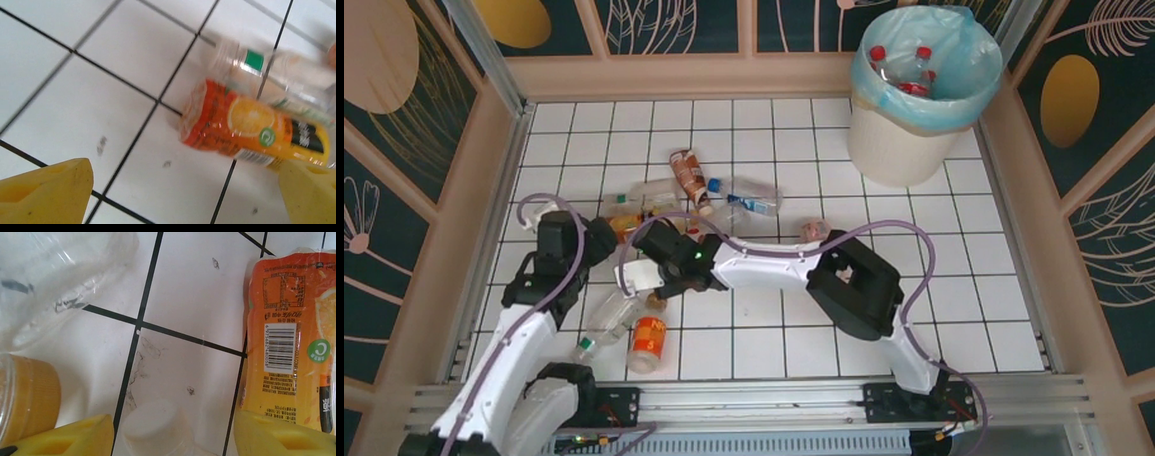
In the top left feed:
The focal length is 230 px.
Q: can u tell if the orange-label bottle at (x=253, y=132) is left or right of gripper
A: Right
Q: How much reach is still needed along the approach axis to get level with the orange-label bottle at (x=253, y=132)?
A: 0.081 metres
